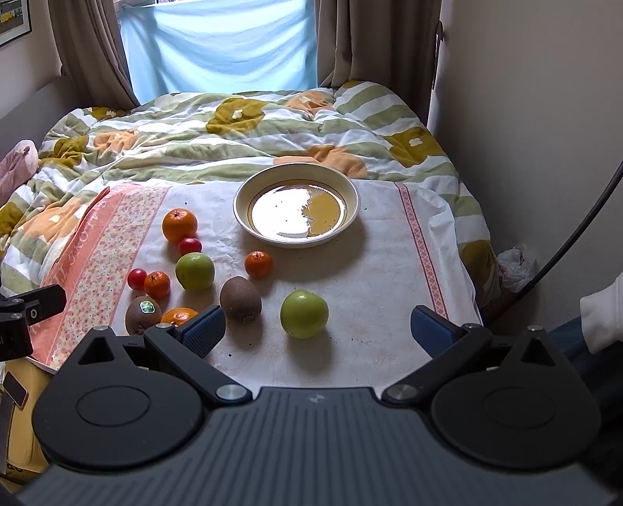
Prompt: Of the two, the bowl and the white cloth near x=370, y=276, which one is farther back?
Response: the bowl

Prompt: The green apple near x=303, y=315 — how wide is it in reality? (Unit: centimetres)
Response: 5.2cm

Prompt: What's the z-distance of the green apple near x=303, y=315 from the camera? (Unit: centimetres)
Response: 29.7cm

